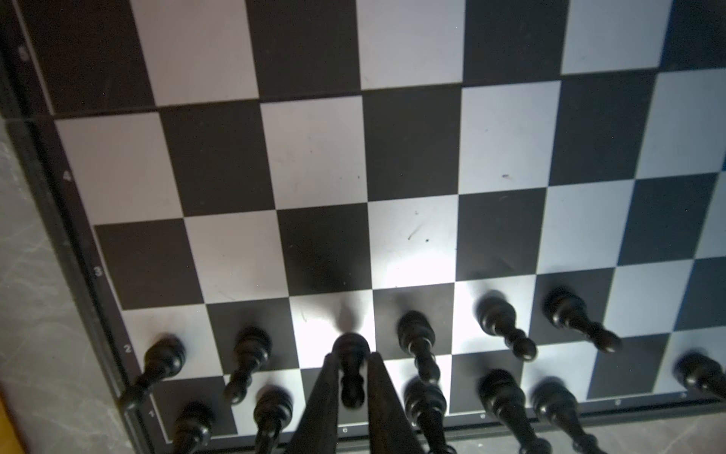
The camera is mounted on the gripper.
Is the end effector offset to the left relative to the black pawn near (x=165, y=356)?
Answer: nope
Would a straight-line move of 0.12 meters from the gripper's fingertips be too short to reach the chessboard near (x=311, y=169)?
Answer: nope
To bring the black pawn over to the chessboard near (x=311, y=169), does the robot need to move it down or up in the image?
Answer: up
